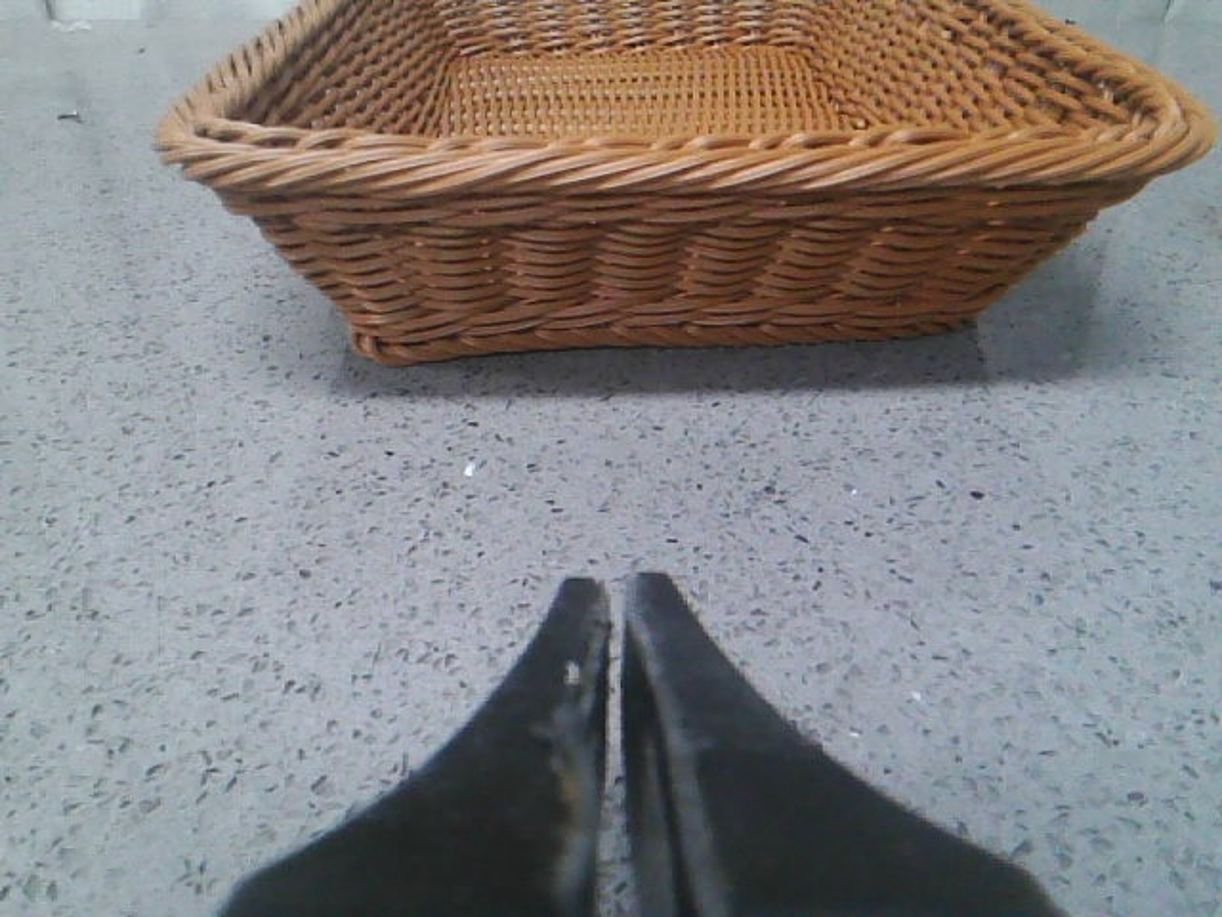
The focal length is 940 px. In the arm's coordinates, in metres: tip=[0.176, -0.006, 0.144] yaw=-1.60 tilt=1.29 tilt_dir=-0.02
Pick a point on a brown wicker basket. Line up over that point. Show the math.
Brown wicker basket: at (669, 230)
Where the gripper would land: (600, 860)
Error right in the image ≈ 0.013 m
Error up in the image ≈ 0.124 m
Image right, in the arm's axes = (cos(yaw), sin(yaw)) = (cos(-1.60), sin(-1.60)) = (-0.029, -1.000)
Image up, in the arm's axes = (-sin(yaw), cos(yaw)) = (1.000, -0.029)
Move = error right × image right + error up × image up = 0.013 × (-0.029, -1.000) + 0.124 × (1.000, -0.029) = (0.124, -0.017) m
New position = tip + move = (0.176, -0.006) + (0.124, -0.017) = (0.300, -0.023) m
Distance to move = √(0.124² + (-0.017)²) = 0.125 m
Lined up before moving (within 0.02 m)? 0.125 ≥ 0.02, so no
